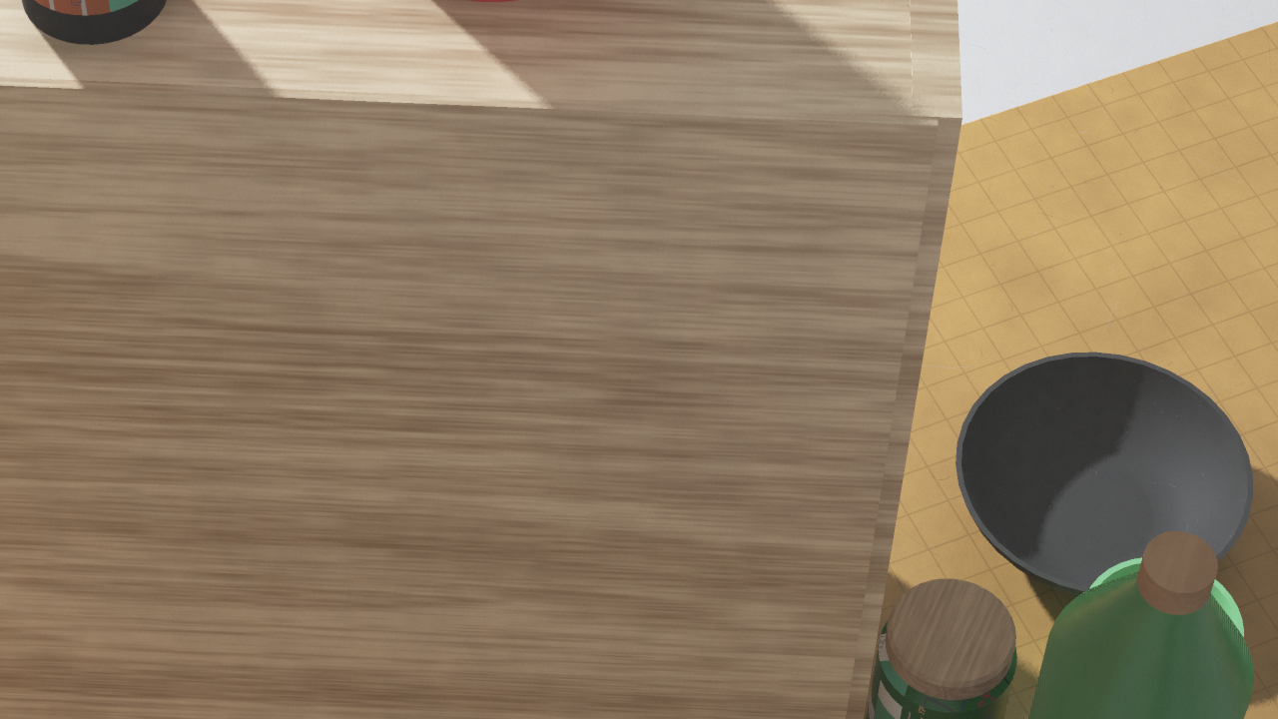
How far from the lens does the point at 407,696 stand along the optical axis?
1.398 m

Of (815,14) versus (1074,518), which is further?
(1074,518)

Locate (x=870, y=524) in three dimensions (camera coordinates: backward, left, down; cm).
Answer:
(-127.8, -9.5, 6.8)

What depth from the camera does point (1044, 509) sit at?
1.635m

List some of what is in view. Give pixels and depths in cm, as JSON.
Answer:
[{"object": "jar", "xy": [945, 655], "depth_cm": 144.9}]

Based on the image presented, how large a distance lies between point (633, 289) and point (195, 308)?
0.549 feet

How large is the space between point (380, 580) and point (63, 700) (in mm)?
185

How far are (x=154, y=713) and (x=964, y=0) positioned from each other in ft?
4.790

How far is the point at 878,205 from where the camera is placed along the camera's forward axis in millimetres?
1117

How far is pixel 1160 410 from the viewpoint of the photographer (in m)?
1.652

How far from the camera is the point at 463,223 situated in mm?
1132

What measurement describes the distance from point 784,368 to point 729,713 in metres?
0.258

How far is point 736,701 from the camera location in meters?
1.392

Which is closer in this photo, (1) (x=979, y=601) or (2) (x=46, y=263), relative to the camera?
(2) (x=46, y=263)

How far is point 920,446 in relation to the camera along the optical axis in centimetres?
166.3

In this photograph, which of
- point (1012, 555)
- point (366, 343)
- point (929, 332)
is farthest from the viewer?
point (929, 332)

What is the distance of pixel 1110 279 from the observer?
1.737 meters

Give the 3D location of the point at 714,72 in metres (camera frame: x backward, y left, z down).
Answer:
(-1.094, -0.027, -0.101)
